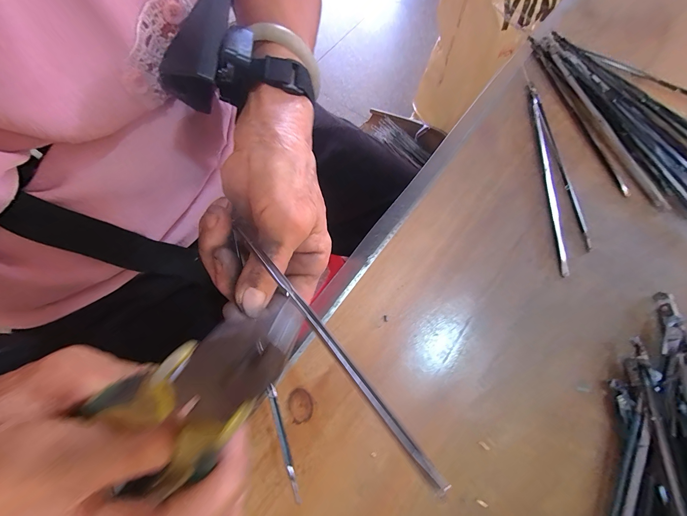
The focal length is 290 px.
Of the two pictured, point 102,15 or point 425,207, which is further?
point 425,207

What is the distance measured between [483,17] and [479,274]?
27.14 inches

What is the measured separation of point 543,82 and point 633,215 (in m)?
0.15

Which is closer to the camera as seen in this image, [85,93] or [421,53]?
[85,93]

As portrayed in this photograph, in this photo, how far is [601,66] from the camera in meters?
0.28

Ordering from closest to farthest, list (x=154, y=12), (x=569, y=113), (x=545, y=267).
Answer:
1. (x=154, y=12)
2. (x=545, y=267)
3. (x=569, y=113)

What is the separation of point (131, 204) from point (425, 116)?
3.282 ft

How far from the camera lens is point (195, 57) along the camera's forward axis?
174mm

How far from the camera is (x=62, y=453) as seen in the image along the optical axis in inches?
3.66

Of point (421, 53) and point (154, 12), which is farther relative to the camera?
point (421, 53)

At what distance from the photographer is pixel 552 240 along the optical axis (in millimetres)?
230

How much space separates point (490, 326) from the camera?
0.689ft

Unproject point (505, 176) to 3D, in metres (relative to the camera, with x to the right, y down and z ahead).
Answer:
(0.140, -0.070, 0.254)

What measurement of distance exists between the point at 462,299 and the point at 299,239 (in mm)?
129

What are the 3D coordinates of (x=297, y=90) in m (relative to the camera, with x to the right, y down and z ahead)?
(-0.032, -0.115, 0.202)

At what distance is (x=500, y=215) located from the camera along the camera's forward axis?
243 millimetres

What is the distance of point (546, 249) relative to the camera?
229 mm

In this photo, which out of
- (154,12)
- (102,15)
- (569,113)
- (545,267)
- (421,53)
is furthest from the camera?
(421,53)

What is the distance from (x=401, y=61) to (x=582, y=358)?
1.29 m

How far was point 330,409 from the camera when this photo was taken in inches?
7.69

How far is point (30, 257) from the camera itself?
220 mm

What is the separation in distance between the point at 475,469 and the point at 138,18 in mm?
345

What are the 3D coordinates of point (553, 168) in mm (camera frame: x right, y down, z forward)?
(177, -76, 249)
